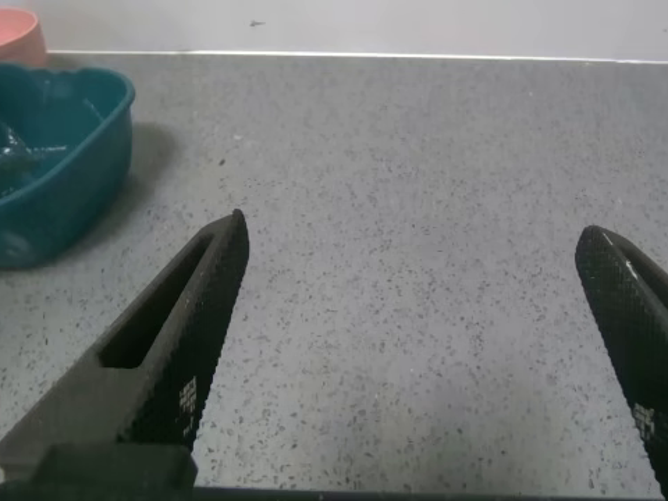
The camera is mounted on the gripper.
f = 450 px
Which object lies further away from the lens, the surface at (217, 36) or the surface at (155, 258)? The surface at (217, 36) is farther.
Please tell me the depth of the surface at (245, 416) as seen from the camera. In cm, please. The camera is 26.8 cm from the surface at (245, 416).
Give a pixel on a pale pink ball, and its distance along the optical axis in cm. I can't answer that: there isn't a pale pink ball in the photo.
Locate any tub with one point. (16, 166)
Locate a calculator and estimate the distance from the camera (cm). I can't see the calculator here.
